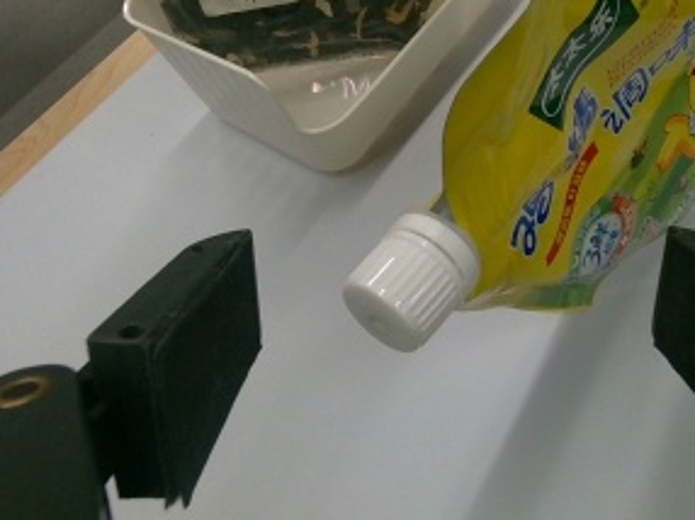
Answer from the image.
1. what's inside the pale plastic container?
a dark patterned packet
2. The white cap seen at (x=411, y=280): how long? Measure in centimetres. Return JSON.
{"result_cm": 2.6}
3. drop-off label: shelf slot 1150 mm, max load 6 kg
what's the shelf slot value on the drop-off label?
the shelf slot is 1150 mm.
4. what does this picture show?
a yellow pouch with a white screw cap lies on a white surface near a pale plastic container with a dark packet in it, with black gripper jaws at the sides.
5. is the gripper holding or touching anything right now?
no, the jaws are open and not holding anything.
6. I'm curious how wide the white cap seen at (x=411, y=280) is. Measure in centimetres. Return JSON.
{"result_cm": 1.9}
